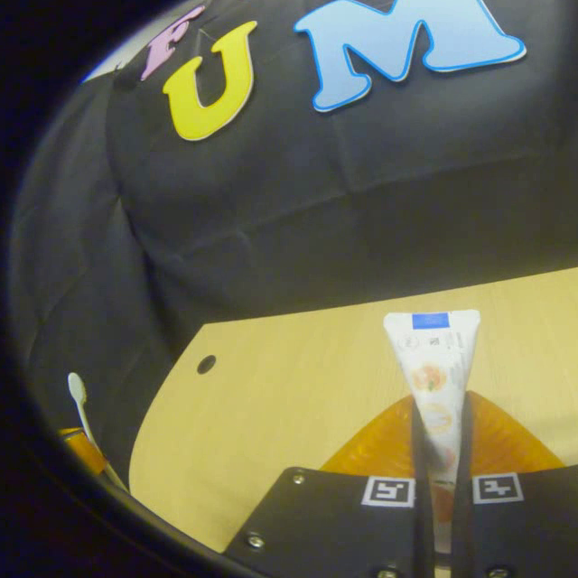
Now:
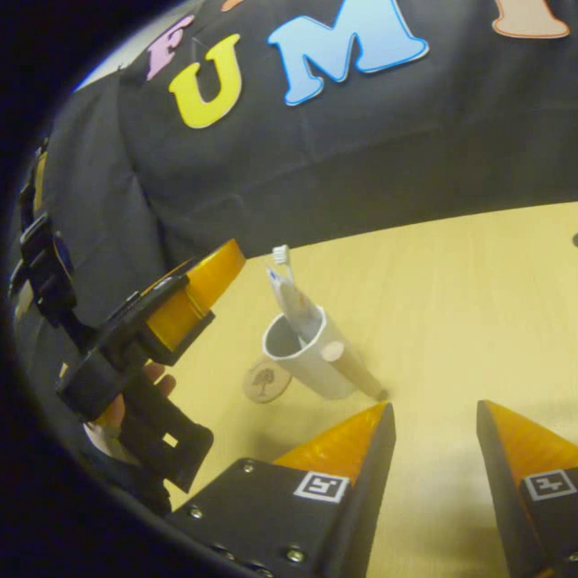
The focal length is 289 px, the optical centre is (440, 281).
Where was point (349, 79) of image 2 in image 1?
[411, 78]
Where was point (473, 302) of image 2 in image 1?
out of view
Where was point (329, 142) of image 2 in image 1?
[377, 164]
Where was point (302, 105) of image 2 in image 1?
[339, 111]
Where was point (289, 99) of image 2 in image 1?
[319, 103]
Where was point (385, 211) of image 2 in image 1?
[451, 261]
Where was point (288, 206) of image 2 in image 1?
[313, 250]
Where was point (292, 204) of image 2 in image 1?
[319, 248]
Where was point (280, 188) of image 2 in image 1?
[302, 225]
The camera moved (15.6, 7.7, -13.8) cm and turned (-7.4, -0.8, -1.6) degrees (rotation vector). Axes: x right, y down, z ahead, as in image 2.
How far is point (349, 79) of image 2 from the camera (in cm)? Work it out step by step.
Match in image 1: (411, 78)
Lens distortion: too large to triangulate
Depth ≈ 43.0 cm
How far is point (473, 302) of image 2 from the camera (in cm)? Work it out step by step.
Match in image 1: out of view, so can't triangulate
Depth ≈ 38.1 cm
